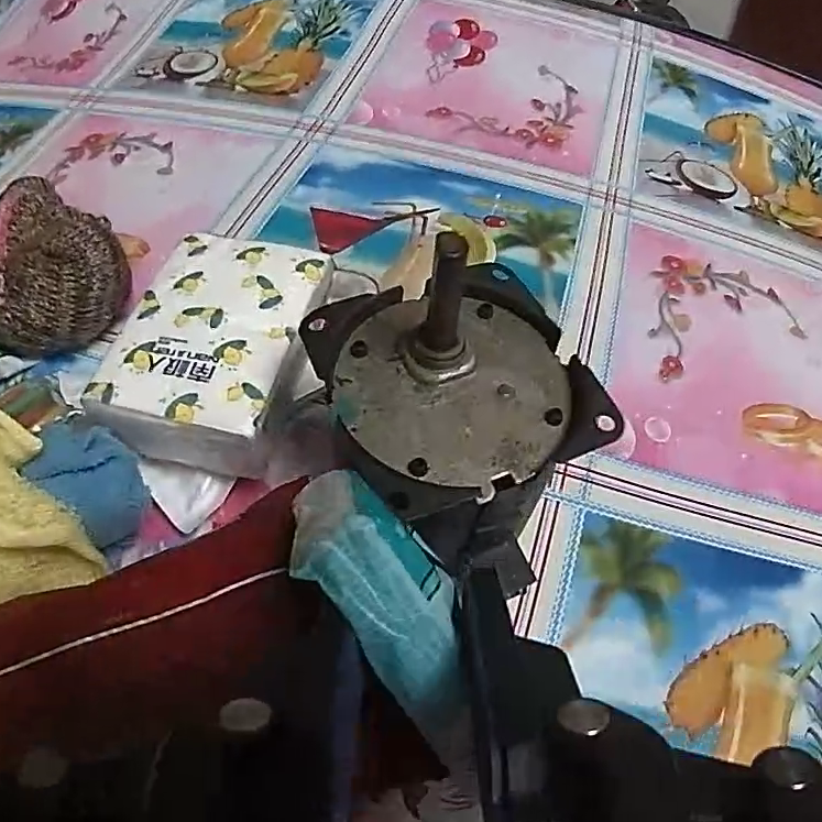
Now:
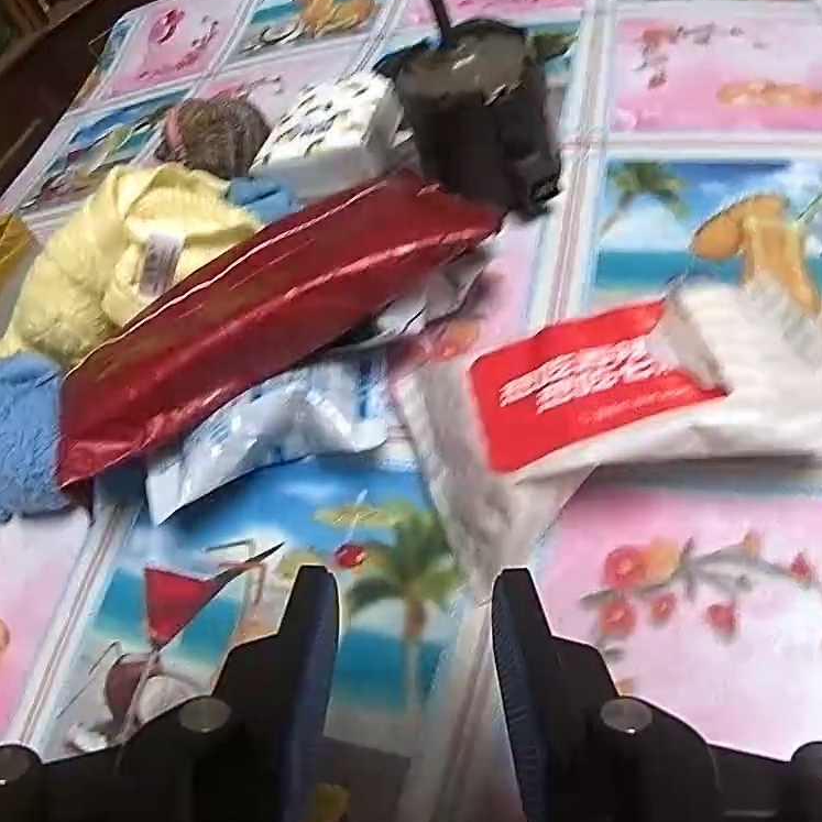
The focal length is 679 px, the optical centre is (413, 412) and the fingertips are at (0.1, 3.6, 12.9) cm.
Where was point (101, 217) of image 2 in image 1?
out of view
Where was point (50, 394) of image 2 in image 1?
out of view
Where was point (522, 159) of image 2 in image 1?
[485, 550]
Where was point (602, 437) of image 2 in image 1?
out of view
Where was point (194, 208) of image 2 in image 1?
out of view
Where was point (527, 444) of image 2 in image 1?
out of view
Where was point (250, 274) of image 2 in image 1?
[52, 682]
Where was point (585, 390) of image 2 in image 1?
out of view
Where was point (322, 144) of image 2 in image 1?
[195, 408]
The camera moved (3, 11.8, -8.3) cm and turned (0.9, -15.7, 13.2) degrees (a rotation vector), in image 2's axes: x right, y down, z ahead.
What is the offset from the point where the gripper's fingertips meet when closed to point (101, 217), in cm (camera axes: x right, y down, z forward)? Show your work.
In image 1: out of view, so can't triangulate
Estimated depth ≈ 23.7 cm
Right of the camera ≈ -12.1 cm
Down from the camera ≈ -7.6 cm
Offset = (right, down, depth) − fingertips = (-12.1, -7.6, 23.7) − (0.1, 3.6, 12.9) = (-12.2, -11.2, 10.8) cm
Would closing now pinch that exact spot? no
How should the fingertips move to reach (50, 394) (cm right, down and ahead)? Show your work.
In image 1: out of view, so can't triangulate
Estimated depth ≈ 22.2 cm
Right of the camera ≈ -13.2 cm
Down from the camera ≈ -0.6 cm
Offset = (right, down, depth) − fingertips = (-13.2, -0.6, 22.2) − (0.1, 3.6, 12.9) = (-13.3, -4.2, 9.3) cm
Would closing now pinch that exact spot? no
